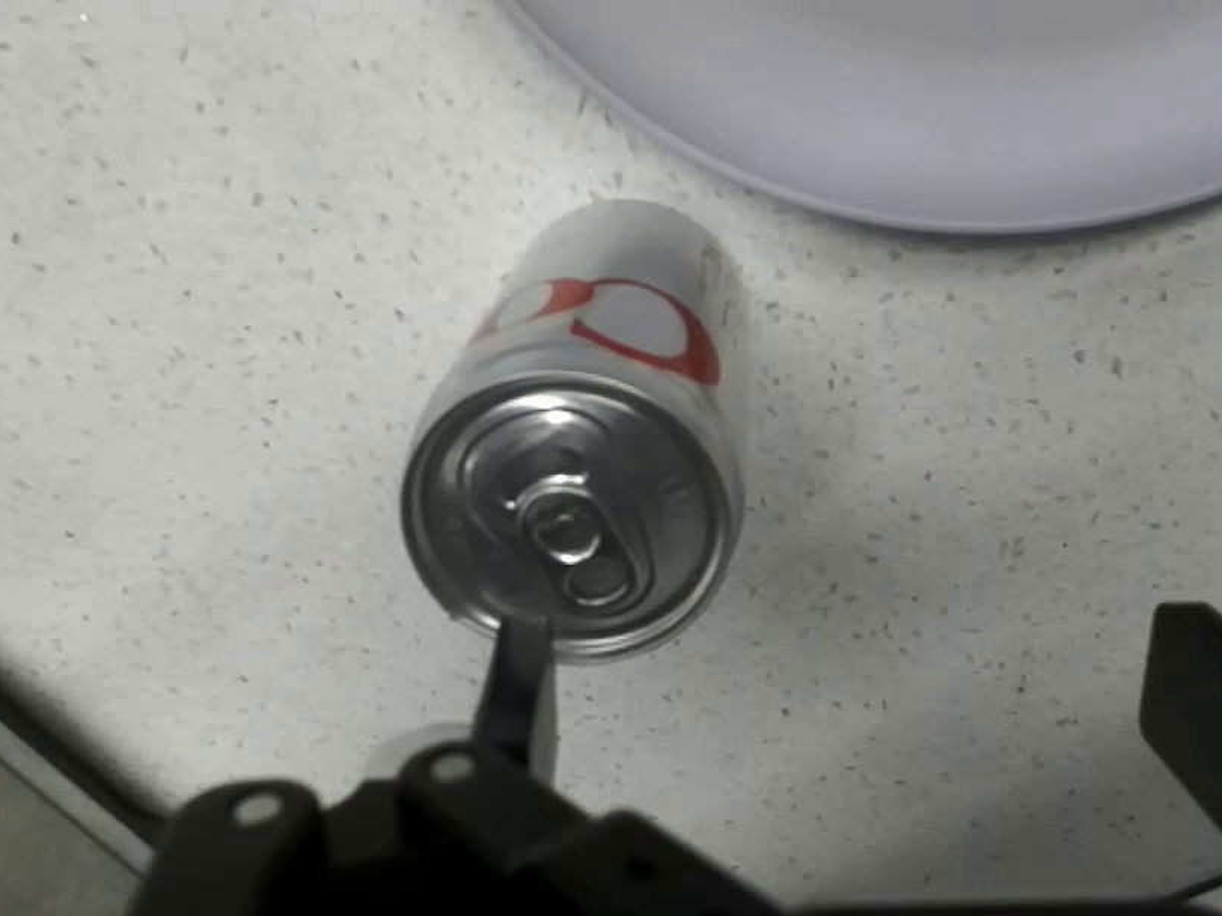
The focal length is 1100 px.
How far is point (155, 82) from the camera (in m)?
0.25
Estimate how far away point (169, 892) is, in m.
0.09
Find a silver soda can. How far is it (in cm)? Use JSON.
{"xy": [570, 494], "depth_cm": 17.2}
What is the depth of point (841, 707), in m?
0.32
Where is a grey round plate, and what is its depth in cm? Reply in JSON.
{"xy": [925, 115], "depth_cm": 23.0}
